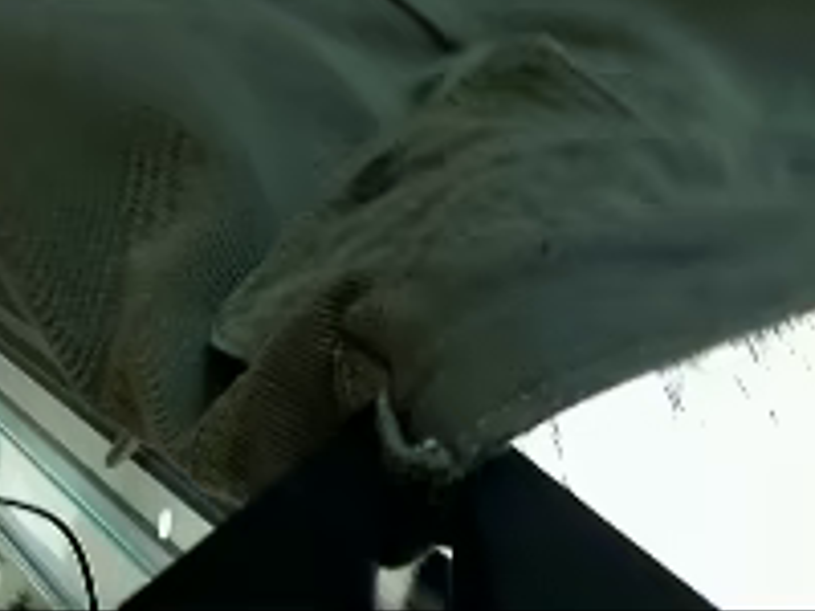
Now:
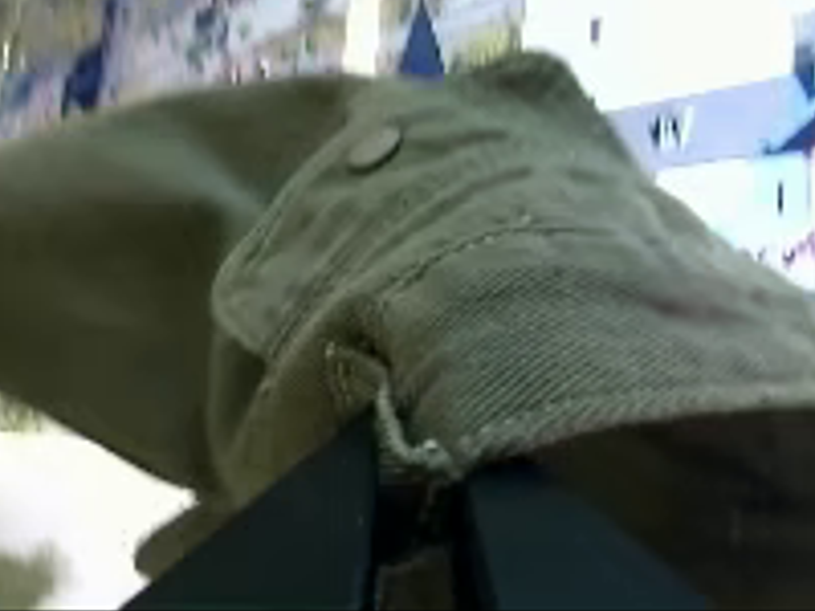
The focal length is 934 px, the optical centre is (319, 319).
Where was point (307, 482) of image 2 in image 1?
on the gripper
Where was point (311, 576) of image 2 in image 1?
on the gripper
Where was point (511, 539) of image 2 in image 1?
on the gripper
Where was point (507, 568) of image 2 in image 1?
on the gripper
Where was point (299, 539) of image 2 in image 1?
on the gripper
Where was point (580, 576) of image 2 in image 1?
on the gripper
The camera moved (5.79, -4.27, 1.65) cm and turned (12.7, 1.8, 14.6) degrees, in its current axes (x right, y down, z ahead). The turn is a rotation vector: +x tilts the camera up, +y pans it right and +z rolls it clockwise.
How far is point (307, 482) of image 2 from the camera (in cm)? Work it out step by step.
Match in image 1: it moves with the camera, so can't triangulate
Estimated depth ≈ 13.0 cm
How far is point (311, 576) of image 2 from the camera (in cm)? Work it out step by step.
Match in image 1: it moves with the camera, so can't triangulate
Estimated depth ≈ 10.6 cm
